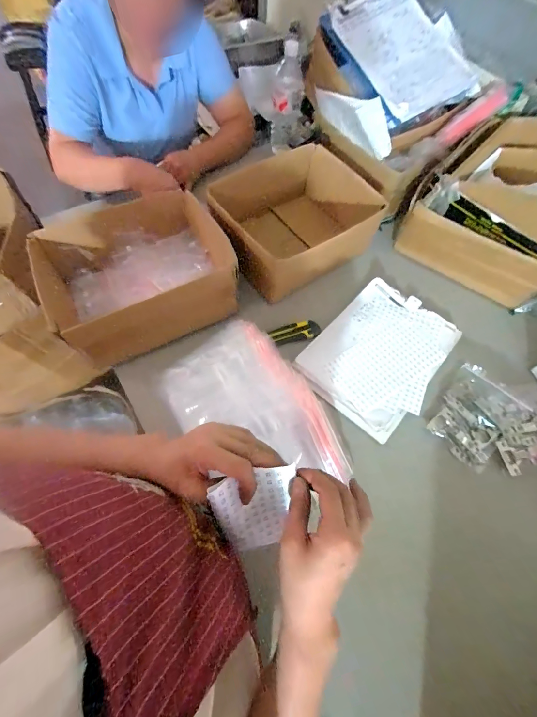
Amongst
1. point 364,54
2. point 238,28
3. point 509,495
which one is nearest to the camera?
point 509,495

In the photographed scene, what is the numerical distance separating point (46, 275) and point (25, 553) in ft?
2.285

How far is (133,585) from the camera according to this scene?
0.209 m

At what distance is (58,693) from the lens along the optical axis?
0.141 meters

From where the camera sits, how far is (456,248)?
714 mm

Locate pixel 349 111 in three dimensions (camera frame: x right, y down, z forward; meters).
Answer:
(0.176, -0.530, 0.733)

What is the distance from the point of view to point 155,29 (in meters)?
0.788

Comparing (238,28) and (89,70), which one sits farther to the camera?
(238,28)

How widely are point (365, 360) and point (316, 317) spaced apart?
16.5 cm

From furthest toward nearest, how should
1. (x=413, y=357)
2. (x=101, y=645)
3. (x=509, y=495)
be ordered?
(x=413, y=357) > (x=509, y=495) > (x=101, y=645)

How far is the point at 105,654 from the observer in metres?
0.167

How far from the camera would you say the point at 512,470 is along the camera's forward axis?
21.26 inches

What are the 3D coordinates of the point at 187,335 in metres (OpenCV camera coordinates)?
(-0.168, -0.039, 0.633)

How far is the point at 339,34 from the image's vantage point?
801 millimetres

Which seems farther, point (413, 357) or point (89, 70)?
point (89, 70)

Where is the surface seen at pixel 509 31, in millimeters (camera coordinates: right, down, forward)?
(536, -719, 773)

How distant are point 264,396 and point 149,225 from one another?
457 mm

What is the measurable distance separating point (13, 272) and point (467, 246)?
97.7 centimetres

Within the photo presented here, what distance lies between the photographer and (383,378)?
2.015 ft

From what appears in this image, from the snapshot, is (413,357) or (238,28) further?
(238,28)

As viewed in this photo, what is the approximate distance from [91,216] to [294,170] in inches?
18.48

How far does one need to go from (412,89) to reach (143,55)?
0.651m

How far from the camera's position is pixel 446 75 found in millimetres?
741
